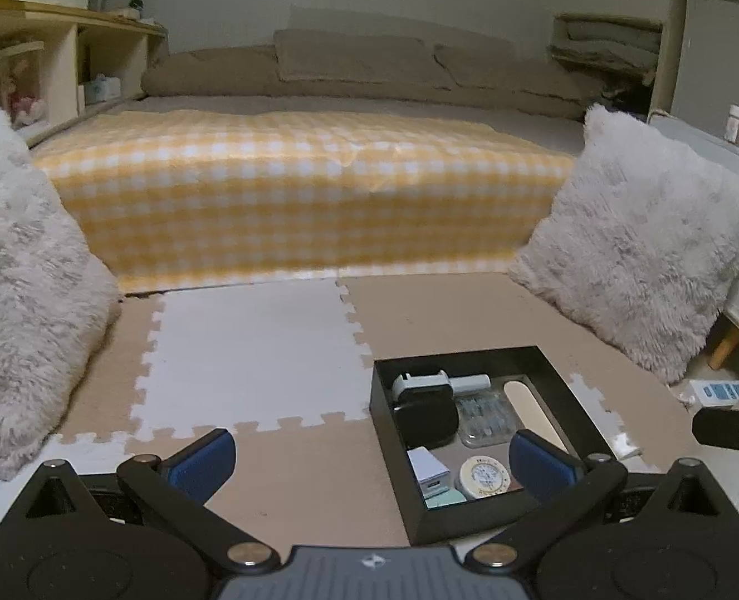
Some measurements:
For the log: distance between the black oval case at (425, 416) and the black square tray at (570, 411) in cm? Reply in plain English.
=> That's roughly 15.9 centimeters.
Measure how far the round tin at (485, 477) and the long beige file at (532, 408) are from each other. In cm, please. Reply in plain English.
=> approx 12.4 centimeters
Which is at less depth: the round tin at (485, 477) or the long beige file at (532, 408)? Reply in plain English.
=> The round tin is nearer.
